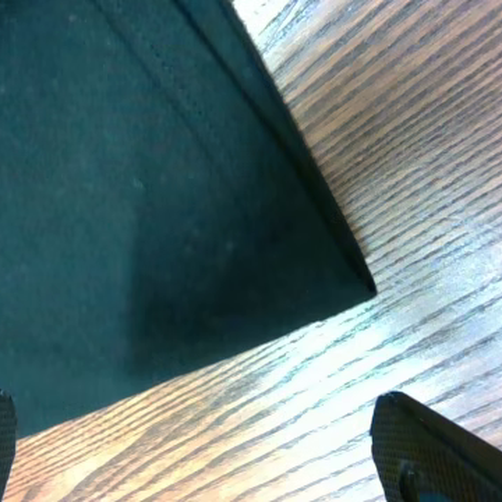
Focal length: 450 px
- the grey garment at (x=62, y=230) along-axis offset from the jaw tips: 7.3 centimetres.
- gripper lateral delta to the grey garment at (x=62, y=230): 4.6 centimetres left.
